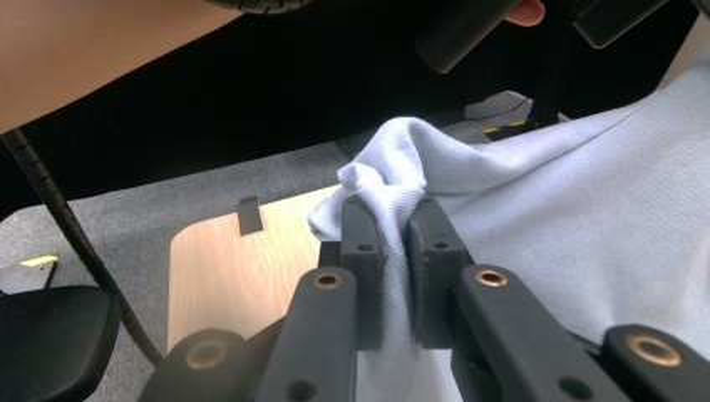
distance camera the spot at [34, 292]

The camera sees the spot at [34, 292] at a depth of 26.4 centimetres.

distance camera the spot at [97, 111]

The camera sees the spot at [97, 111] at a depth of 113.4 centimetres.

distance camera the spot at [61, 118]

The camera sees the spot at [61, 118] at a depth of 112.1 centimetres.

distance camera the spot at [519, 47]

The camera sees the spot at [519, 47] at a depth of 146.5 centimetres.

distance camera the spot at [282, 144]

The camera sees the spot at [282, 144] at a depth of 137.5 centimetres.

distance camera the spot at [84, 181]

The camera sees the spot at [84, 181] at a depth of 126.3 centimetres.

